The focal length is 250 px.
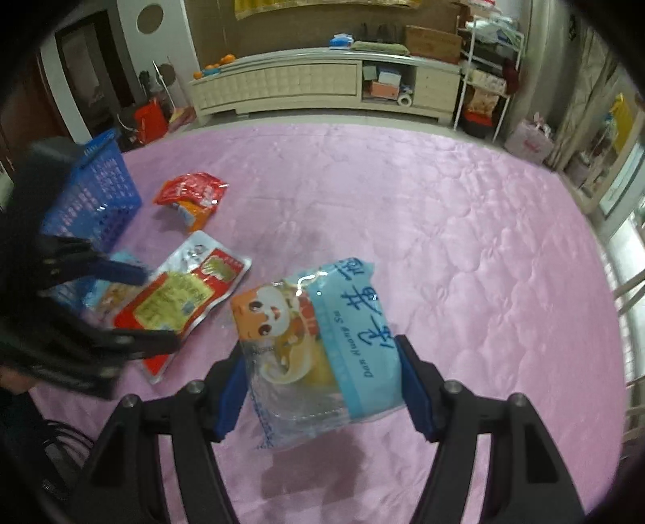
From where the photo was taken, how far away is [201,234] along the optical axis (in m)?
0.236

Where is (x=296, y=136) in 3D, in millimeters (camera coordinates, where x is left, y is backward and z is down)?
(42, -331, -210)

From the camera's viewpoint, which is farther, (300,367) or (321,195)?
(321,195)

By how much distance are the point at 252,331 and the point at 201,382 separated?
3.2 centimetres

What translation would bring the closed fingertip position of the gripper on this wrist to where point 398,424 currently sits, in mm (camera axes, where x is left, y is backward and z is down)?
(-49, -10, 65)

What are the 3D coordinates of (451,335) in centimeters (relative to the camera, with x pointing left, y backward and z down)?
(-9.8, -16.8, 4.8)

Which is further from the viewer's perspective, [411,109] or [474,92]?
[411,109]

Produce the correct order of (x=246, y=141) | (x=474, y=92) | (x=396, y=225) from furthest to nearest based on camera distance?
(x=474, y=92)
(x=246, y=141)
(x=396, y=225)

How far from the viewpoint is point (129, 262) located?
191 millimetres

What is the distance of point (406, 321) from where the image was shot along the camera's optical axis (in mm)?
178

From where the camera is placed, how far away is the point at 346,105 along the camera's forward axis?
1.207 meters

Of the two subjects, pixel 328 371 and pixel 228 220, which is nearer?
pixel 328 371

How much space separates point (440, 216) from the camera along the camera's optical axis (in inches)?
9.12

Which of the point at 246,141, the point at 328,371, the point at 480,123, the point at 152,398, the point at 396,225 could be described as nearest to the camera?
the point at 328,371

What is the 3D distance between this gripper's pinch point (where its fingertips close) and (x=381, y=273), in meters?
0.093

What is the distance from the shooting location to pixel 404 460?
0.409 ft

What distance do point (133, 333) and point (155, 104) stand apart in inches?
81.74

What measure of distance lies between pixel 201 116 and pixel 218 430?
1892mm

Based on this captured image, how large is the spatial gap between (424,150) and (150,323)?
38.6 cm

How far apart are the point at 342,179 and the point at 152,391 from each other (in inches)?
11.34

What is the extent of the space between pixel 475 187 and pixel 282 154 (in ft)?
0.851

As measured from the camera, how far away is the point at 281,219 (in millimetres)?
241

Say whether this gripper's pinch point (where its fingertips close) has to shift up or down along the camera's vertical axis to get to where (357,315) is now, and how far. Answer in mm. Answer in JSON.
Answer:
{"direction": "up", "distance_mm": 19}

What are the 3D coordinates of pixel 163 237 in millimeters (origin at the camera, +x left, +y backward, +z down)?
(188, -242, -43)

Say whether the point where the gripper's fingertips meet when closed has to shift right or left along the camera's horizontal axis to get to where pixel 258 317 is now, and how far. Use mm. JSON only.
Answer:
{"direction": "left", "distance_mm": 29}

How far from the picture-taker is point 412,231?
0.223 metres

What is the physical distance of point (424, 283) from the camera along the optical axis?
0.193m
